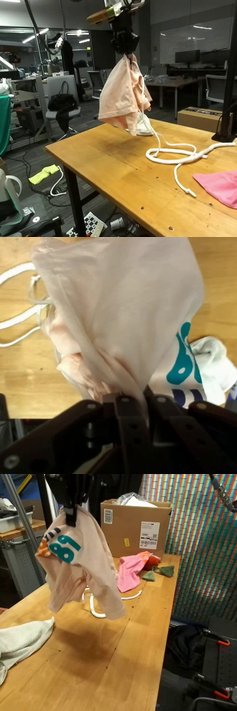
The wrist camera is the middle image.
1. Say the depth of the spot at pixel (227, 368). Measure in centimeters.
58 centimeters
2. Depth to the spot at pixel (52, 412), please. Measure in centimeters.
61 centimeters
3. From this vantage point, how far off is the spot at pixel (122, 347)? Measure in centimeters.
15 centimeters
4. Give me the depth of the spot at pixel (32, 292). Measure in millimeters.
468 millimeters
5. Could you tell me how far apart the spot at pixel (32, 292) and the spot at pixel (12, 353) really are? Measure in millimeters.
149 millimeters
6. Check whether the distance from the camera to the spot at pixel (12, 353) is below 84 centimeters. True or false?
true
